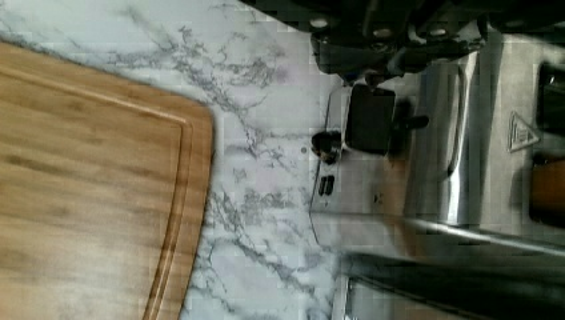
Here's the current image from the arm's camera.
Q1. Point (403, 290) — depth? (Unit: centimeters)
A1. 27.9 cm

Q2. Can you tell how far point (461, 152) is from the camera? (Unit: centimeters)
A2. 21.5 cm

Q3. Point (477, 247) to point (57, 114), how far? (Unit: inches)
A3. 12.0 in

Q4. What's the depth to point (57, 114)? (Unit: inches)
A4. 12.5 in

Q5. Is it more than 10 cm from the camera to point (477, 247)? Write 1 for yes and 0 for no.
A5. 1

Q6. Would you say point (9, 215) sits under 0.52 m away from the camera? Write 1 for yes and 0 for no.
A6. 1

